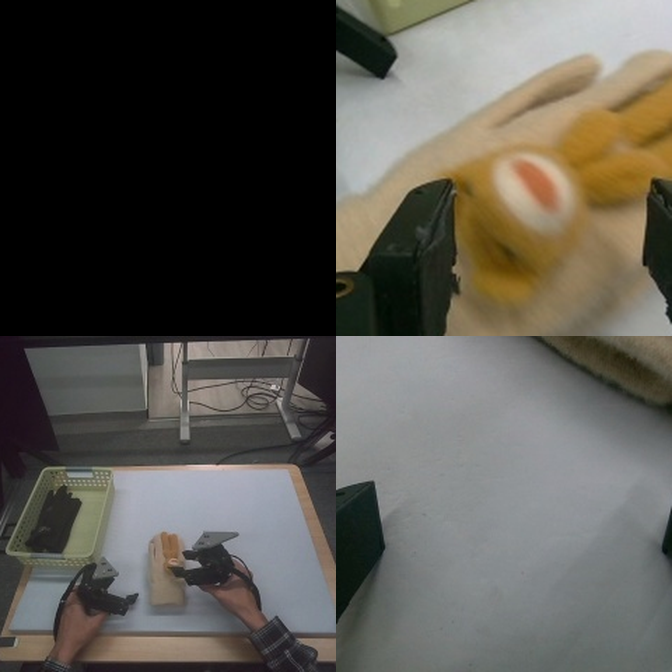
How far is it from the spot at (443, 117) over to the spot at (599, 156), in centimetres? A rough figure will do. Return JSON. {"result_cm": 9}
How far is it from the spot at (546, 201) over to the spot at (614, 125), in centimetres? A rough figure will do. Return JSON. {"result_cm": 6}
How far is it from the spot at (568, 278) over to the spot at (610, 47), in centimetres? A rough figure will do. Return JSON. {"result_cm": 15}
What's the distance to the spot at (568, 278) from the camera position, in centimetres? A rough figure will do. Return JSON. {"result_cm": 14}
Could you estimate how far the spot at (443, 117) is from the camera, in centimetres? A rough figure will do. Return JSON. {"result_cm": 22}
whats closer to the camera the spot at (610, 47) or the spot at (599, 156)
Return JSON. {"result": "spot at (599, 156)"}
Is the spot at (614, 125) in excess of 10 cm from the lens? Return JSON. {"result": true}
